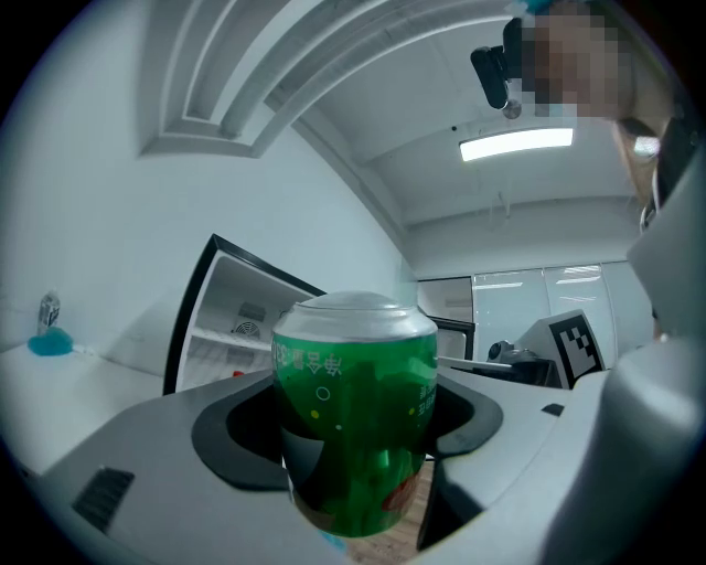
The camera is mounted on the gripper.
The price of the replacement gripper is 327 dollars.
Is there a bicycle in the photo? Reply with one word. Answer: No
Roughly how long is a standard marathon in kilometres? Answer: A standard marathon is about 42.2 kilometres long.
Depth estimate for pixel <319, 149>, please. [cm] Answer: 134.8
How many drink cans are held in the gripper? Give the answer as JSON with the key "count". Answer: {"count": 1}
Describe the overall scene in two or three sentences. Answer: A wide-angle view shows a drink can held upright in a gripper inside a room with pale walls. Behind it is an open white compartment with a dark frame, and a bright light is mounted on the ceiling. Part of a person, with the face blurred out, is visible at the upper right.
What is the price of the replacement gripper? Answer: The replacement gripper costs 327 dollars.
